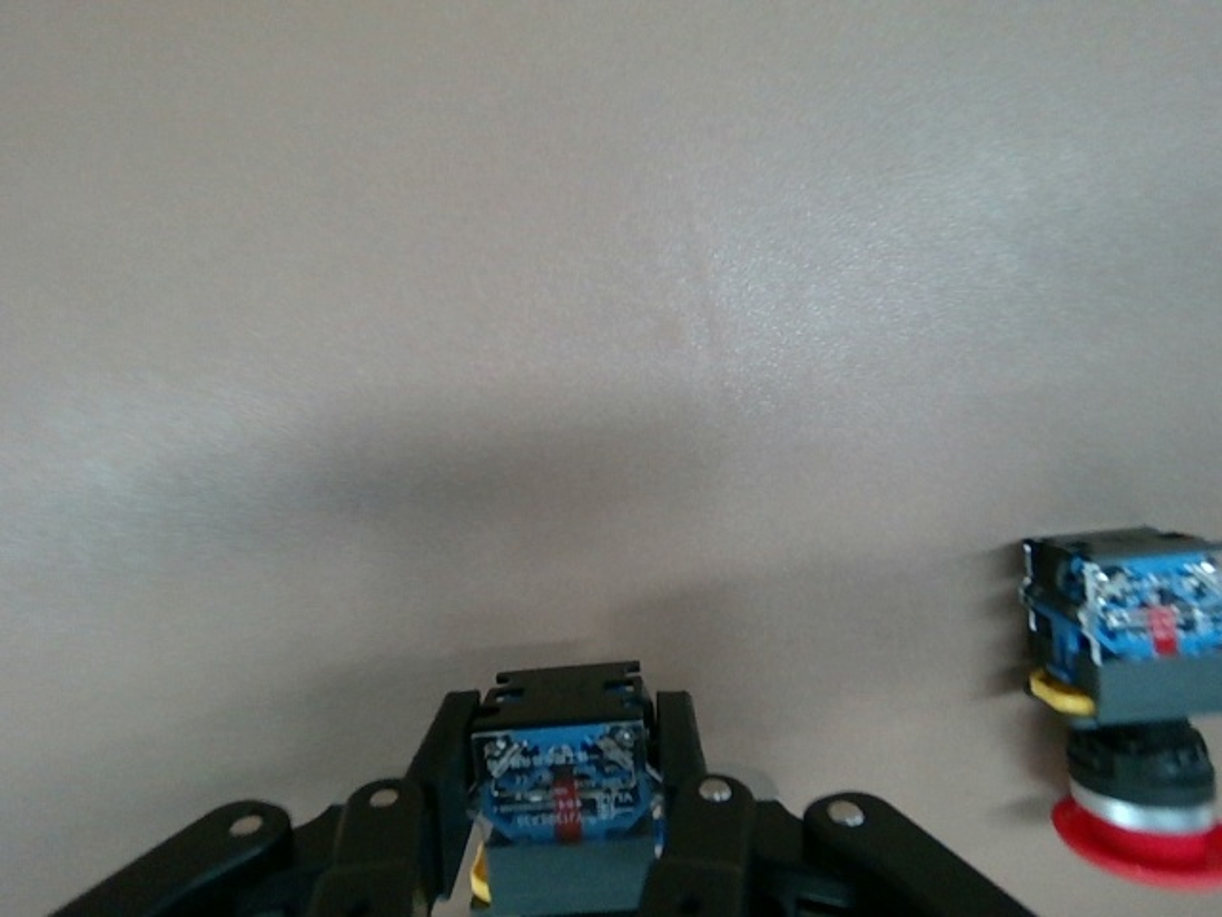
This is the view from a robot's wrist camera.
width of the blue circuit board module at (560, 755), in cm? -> 3.2 centimeters
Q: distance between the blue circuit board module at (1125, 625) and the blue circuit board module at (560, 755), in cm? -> 12.9 centimeters
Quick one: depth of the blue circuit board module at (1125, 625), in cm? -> 16.4 centimeters
